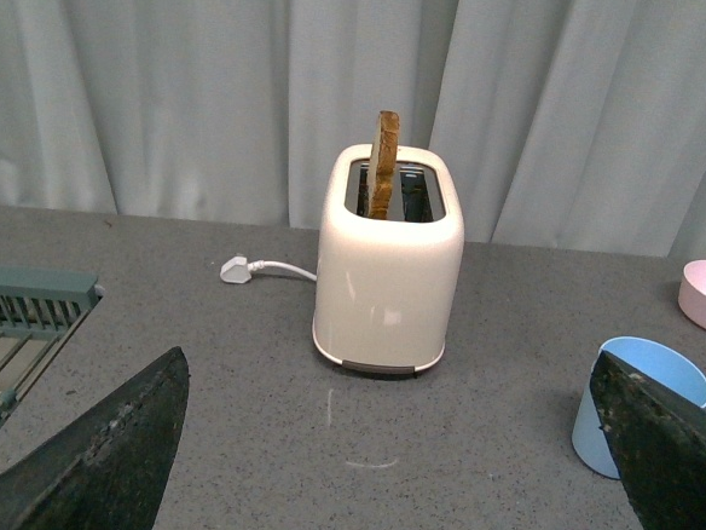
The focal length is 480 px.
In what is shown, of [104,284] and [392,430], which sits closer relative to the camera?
[392,430]

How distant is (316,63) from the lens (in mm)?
617

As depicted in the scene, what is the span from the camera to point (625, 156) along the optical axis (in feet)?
2.149

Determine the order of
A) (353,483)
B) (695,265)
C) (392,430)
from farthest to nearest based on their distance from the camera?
(695,265)
(392,430)
(353,483)

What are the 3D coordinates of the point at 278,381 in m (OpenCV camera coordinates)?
(-0.073, 0.115, 0.471)

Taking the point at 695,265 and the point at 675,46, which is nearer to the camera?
the point at 675,46

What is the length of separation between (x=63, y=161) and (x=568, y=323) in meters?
0.736

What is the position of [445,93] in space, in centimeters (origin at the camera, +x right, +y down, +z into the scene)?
(11.6, -21.5, 61.3)

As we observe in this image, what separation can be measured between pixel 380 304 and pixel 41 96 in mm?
566

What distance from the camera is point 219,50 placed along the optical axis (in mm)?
621

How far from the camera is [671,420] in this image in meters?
0.078

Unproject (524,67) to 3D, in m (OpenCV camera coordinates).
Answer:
(0.213, -0.246, 0.610)

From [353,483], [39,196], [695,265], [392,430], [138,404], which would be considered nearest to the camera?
[138,404]

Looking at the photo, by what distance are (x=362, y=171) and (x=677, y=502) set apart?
458 millimetres

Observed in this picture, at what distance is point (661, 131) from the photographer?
63.2 cm

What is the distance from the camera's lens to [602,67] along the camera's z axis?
0.585 meters

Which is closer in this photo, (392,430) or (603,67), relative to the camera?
(392,430)

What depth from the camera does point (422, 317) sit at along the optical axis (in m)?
0.443

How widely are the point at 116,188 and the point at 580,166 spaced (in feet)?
2.227

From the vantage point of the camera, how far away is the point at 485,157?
0.673 metres

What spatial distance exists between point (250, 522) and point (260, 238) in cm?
43.0

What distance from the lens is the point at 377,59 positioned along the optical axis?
2.012 ft

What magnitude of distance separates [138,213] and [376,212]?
1.628ft
